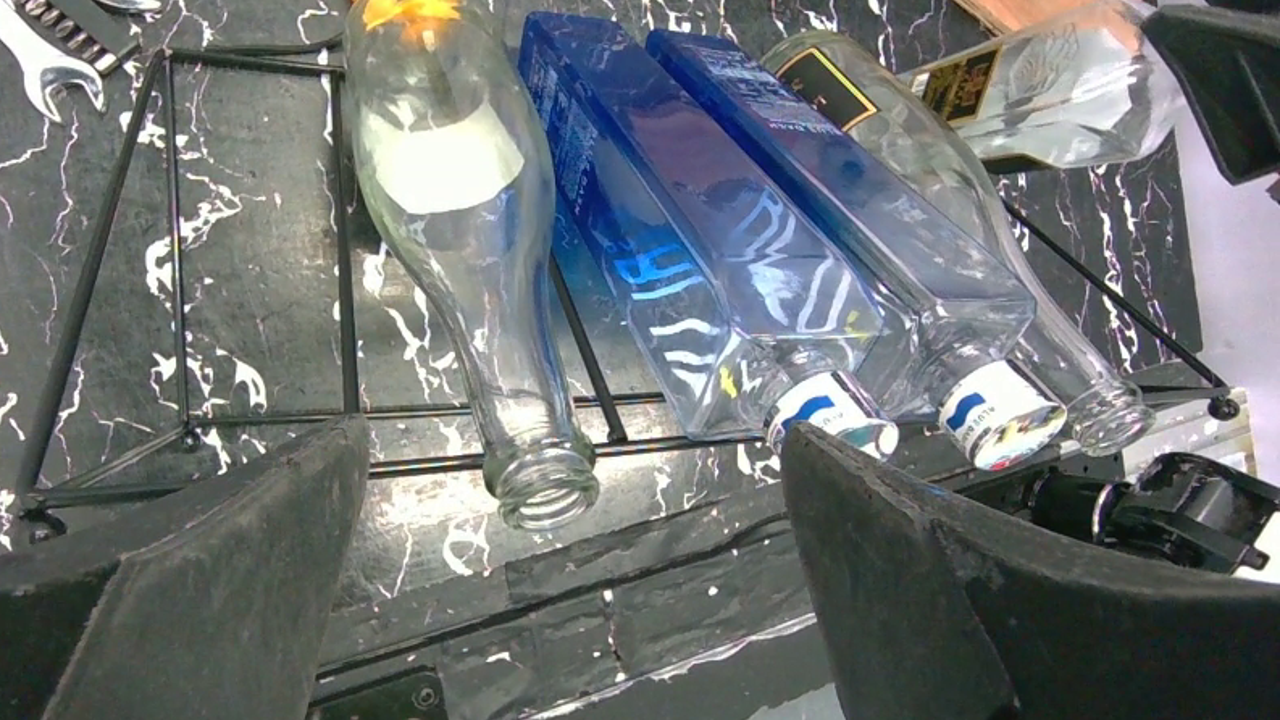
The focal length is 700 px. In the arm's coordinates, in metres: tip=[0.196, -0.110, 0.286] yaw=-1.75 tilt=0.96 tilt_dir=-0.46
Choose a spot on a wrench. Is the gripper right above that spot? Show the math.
Wrench: at (50, 68)
Going straight down, the gripper lands at: (503, 415)
Gap right in the image ≈ -0.174 m
Gap up in the image ≈ 0.160 m
Image right, in the arm's axes = (cos(yaw), sin(yaw)) = (cos(-1.75), sin(-1.75)) = (-0.178, -0.984)
Image up, in the arm's axes = (-sin(yaw), cos(yaw)) = (0.984, -0.178)
Move = gap right * image right + gap up * image up = -0.174 * (-0.178, -0.984) + 0.160 * (0.984, -0.178) = (0.188, 0.143) m
Goal = tip + move = (0.196, -0.110) + (0.188, 0.143) = (0.384, 0.033) m
Length of the move = sqrt(0.188^2 + 0.143^2) = 0.236 m
Lined up (within 0.02 m)? 0.236 >= 0.02, so no
